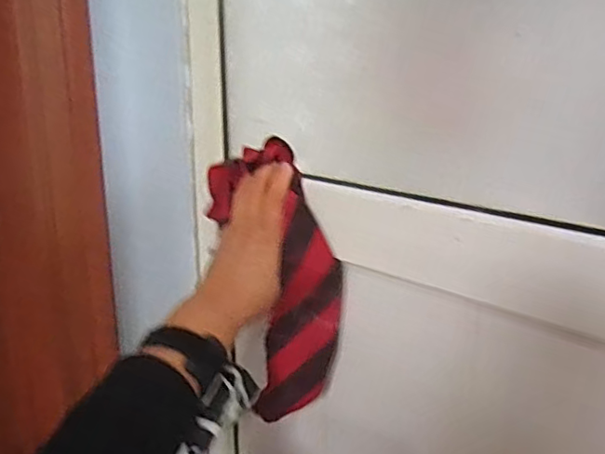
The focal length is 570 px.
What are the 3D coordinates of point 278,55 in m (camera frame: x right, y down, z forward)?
(-0.021, -0.148, 0.495)

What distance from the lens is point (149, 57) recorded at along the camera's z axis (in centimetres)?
52.8

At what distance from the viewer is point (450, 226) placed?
1.285ft

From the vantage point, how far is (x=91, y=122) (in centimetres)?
49.0

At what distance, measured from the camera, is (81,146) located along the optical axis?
0.489 m

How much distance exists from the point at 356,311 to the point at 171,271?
198mm

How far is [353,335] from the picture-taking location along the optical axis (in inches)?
19.67

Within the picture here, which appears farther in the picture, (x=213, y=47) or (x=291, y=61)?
(x=213, y=47)

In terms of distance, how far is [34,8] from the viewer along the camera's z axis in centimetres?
44.1

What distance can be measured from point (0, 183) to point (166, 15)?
0.731 ft

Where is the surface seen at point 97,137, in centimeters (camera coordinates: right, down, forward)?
(-17.7, -7.8, 49.5)

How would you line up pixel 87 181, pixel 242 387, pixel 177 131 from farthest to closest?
pixel 177 131
pixel 87 181
pixel 242 387

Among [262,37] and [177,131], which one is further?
[177,131]

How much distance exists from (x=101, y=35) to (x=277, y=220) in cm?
21.5

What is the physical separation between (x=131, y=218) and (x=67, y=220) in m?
0.060

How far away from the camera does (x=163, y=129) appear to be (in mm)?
552

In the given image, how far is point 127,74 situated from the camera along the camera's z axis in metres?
0.512

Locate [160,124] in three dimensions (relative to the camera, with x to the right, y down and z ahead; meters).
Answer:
(-0.136, -0.099, 0.549)

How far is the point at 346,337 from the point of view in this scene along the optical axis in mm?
503

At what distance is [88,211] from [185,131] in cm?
12.7

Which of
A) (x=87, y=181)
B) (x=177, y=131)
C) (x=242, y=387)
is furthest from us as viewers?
(x=177, y=131)

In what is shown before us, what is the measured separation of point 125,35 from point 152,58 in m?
0.034
